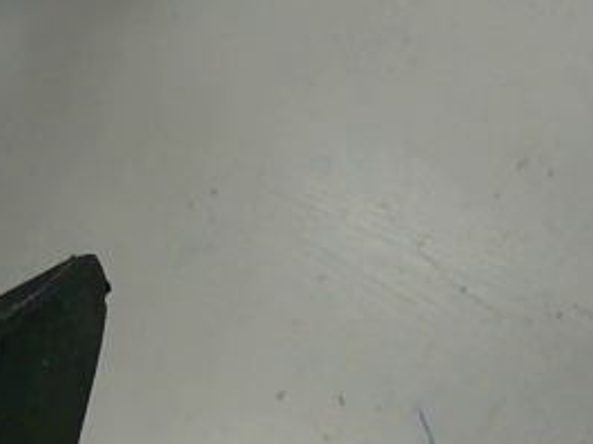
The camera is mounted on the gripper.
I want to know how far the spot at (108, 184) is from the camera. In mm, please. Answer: 523 millimeters
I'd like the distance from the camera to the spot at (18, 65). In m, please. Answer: 0.597 meters
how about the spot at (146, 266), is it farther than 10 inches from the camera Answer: yes
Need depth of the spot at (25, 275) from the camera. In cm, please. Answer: 52.4 centimeters
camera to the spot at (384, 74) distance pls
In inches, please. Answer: 18.4 inches
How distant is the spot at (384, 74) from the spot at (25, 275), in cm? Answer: 23.9 centimeters
